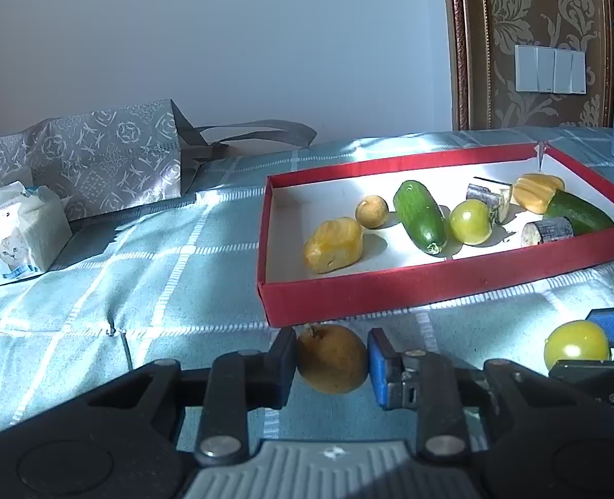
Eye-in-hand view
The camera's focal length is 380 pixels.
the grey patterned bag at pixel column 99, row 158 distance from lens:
413 millimetres
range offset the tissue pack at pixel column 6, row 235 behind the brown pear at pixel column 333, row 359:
172 millimetres
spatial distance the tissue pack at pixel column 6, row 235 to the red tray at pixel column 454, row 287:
409 millimetres
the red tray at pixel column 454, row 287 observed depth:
225 millimetres
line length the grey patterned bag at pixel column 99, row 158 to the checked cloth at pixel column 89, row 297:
207 millimetres
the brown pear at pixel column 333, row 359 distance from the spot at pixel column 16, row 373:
249 millimetres
